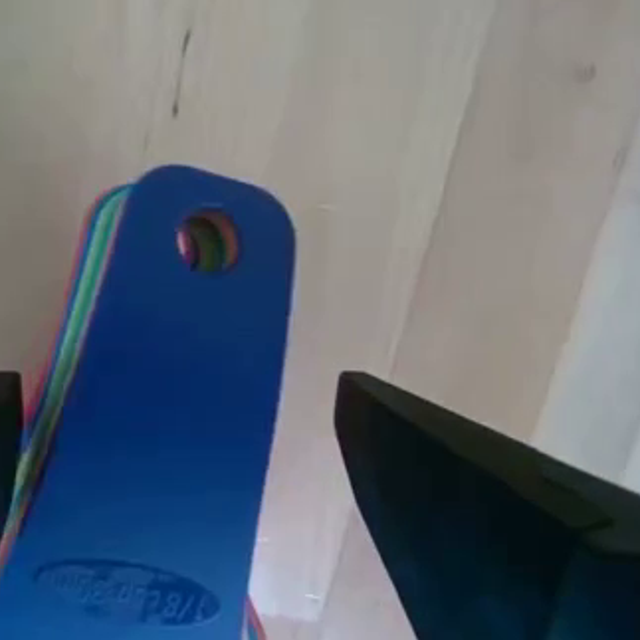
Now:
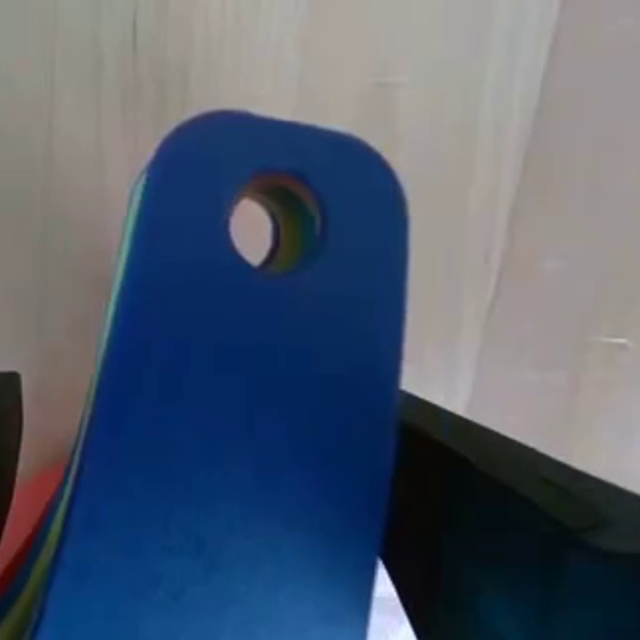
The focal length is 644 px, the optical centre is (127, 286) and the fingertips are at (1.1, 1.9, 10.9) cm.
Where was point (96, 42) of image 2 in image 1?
[116, 144]
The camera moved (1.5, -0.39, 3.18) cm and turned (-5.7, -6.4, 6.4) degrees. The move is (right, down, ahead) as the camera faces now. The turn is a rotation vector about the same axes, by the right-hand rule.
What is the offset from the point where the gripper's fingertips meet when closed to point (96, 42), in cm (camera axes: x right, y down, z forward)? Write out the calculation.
Same point in image 1: (116, 144)
Lens distortion: small
Without the rotation = (116, 144) rotated by (5.7, 6.4, -6.4) degrees = (169, 73)
Shift in x = 169 - 96 = 73 px
Pixels from centre = 169 - 127 = 42 px
Depth = (focal length * move right - pixels from centre * move ahead) / shift = (644 * 1.5 - 42 * 3.18) / 73 = (966 - 133.56) / 73 = 832.44 / 73 = 11.4 cm
Right of the camera = (x - centre x) * depth / focal length = (96 - 127) * 11.4 / 644 = -0.5 cm
Down from the camera = (y - centre y) * depth / focal length = (42 - 286) * 11.4 / 644 = -4.3 cm
Offset = (right, down, depth) - fingertips = (-0.5, -4.3, 11.4) - (1.1, 1.9, 10.9) = (-1.6, -6.2, 0.5) cm
Would the fingertips close on that exact spot? no
